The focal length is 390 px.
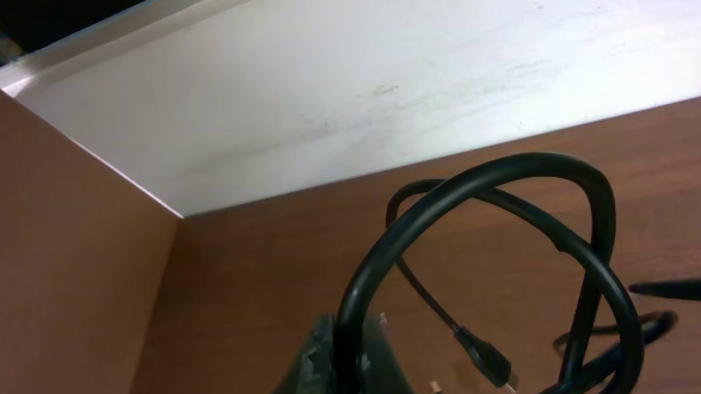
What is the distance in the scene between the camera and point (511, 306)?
1.659 ft

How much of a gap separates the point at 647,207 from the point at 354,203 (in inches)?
17.07

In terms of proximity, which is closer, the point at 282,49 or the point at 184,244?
the point at 282,49

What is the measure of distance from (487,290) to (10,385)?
0.644 m

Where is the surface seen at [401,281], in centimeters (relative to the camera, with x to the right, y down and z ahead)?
(7.7, 12.6, 58.2)

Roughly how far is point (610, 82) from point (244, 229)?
2.175 ft

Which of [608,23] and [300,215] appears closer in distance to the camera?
[608,23]

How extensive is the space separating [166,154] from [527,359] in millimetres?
649

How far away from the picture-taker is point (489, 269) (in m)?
0.543

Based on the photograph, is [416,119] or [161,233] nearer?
[416,119]

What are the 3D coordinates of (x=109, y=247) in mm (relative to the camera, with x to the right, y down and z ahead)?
(-425, 90, 683)

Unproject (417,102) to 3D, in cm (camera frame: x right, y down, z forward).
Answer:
(10.1, -14.4, 58.6)

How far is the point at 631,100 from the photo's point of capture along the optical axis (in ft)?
1.887

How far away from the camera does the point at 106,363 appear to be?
2.065ft

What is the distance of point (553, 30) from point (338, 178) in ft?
1.377

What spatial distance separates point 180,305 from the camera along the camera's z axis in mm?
720

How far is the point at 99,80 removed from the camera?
564mm

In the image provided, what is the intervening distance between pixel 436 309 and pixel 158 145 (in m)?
0.533

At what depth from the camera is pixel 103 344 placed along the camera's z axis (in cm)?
63.2

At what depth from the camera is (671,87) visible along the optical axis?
0.553 metres

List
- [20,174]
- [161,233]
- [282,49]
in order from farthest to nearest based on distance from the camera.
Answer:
[161,233] → [20,174] → [282,49]

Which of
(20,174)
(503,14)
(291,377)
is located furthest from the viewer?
(20,174)

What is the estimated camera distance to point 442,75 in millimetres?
546
